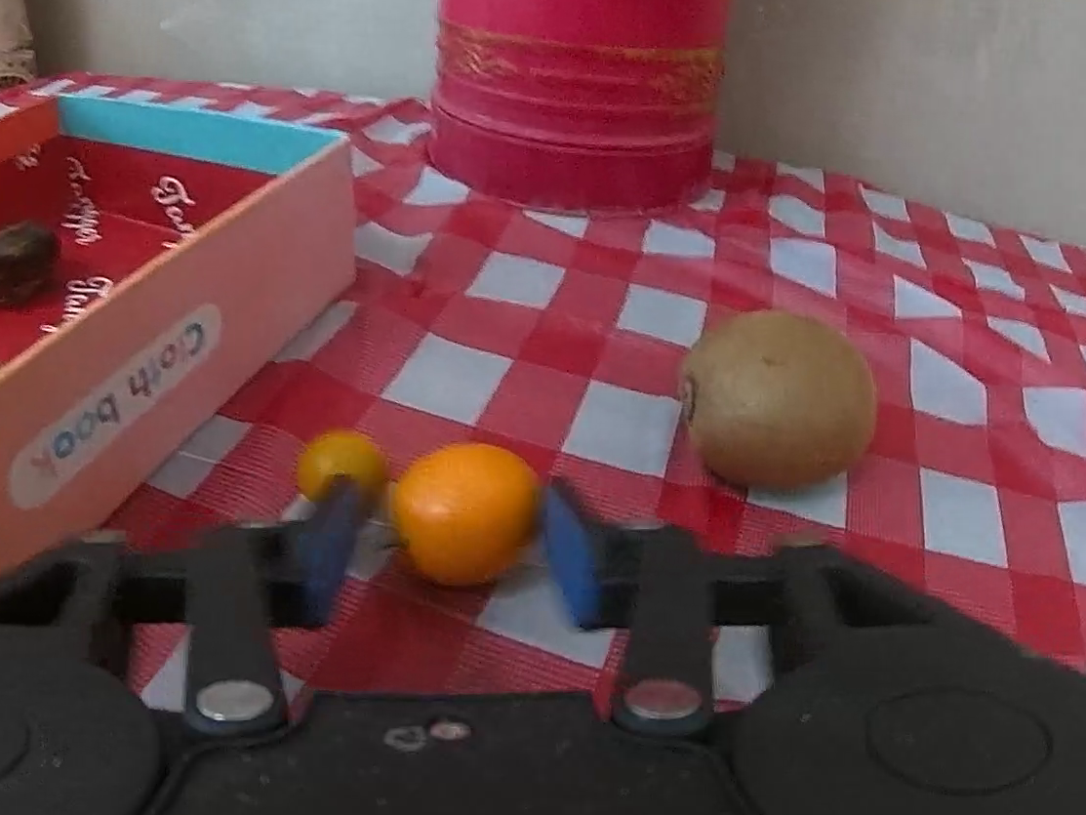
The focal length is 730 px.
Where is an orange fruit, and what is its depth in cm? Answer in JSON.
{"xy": [466, 506], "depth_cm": 15.1}
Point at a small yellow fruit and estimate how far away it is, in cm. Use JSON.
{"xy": [341, 453], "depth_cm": 17.3}
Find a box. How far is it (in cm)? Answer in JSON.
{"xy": [206, 233], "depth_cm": 18.1}
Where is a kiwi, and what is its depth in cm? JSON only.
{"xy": [775, 387], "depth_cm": 17.2}
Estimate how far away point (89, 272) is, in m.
0.271
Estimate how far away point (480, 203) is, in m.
0.327
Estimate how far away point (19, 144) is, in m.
0.281
